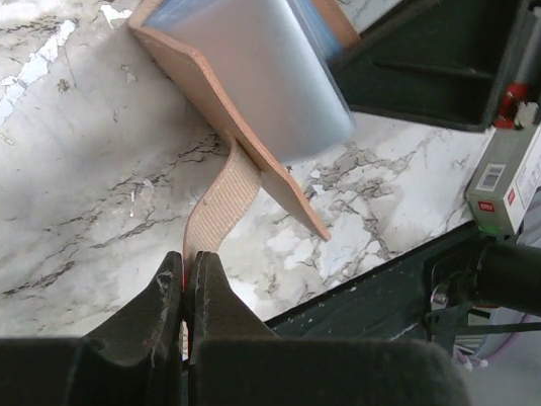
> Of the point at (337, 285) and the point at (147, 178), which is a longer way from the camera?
The point at (337, 285)
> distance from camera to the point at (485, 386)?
53.3cm
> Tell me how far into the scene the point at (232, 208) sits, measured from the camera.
16.2cm
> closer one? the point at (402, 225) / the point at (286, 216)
The point at (286, 216)
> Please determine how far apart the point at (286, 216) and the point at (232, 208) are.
11.5cm
